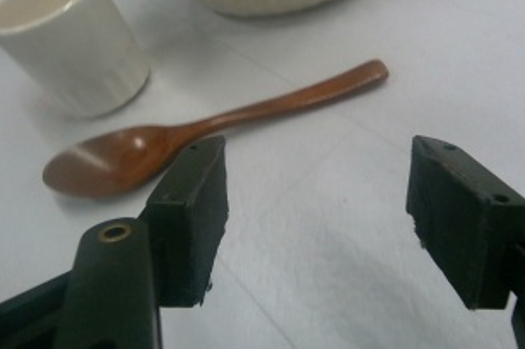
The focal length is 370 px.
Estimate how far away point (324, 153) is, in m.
0.18
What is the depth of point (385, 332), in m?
0.13
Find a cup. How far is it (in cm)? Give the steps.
Pixel: (55, 23)
Edges: (27, 71), (118, 14)
Span in pixels = sqrt((118 - 27)^2 + (71 - 14)^2) = 107 px
Actual span: about 5.7 cm
Depth = focal length * actual span / span in pixels = 370 * 5.7 / 107 = 19.7 cm
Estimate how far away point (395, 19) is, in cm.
23.2
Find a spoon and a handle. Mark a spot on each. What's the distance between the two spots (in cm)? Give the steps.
Spoon: pixel (110, 163), depth: about 19.2 cm
Handle: pixel (365, 76), depth: about 20.0 cm
Gap across the image: about 14.1 cm
Depth gap = 20.0 - 19.2 = 0.8 cm
Straight-line distance = sqrt(gap across the image^2 + depth gap^2) = sqrt(14.1^2 + 0.8^2) = 14.1 cm
